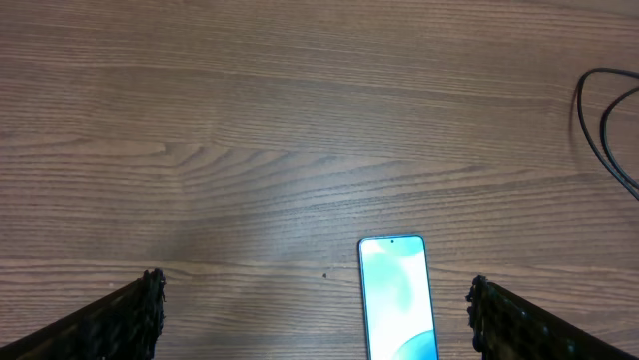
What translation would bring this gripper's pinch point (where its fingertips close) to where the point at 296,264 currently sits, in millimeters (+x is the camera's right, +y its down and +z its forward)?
(-25, 54, 248)

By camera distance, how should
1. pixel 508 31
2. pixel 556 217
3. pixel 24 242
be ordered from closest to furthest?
pixel 24 242
pixel 556 217
pixel 508 31

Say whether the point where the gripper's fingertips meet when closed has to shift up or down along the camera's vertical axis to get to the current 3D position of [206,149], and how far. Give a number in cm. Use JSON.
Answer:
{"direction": "up", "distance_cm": 6.8}

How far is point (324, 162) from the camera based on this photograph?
0.37 metres

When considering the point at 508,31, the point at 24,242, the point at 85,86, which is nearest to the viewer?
the point at 24,242

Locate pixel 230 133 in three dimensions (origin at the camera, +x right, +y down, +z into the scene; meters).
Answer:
(-0.101, -0.053, 0.361)

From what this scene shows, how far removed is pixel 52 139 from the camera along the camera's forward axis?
1.084 ft

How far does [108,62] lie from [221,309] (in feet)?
0.97

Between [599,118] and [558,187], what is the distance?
130 mm

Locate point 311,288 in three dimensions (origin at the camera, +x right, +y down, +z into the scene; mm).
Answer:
(-10, 113, 340)

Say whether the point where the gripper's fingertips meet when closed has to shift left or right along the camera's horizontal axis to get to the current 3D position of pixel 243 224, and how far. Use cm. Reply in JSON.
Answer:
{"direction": "left", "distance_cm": 8.1}

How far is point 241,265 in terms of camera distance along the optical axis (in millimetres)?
334

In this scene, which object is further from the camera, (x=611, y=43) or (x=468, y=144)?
(x=611, y=43)

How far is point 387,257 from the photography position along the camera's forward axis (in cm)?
35.2

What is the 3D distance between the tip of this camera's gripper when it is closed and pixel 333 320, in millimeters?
267

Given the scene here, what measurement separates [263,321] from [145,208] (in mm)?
166

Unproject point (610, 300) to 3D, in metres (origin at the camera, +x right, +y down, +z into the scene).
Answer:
(0.354, 0.146, 0.393)

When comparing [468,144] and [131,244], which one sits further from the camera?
[468,144]

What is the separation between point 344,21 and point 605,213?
1.374 feet

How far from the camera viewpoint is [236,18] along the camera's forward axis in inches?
15.39

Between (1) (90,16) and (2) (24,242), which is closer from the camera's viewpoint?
(2) (24,242)

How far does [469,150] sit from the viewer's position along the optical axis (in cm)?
40.4

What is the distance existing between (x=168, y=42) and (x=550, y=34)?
51.9 cm

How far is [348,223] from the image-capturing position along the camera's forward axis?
361 millimetres

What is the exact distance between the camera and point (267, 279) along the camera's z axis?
0.34 m

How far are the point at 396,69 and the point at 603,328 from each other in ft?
1.31

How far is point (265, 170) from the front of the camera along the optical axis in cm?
35.9
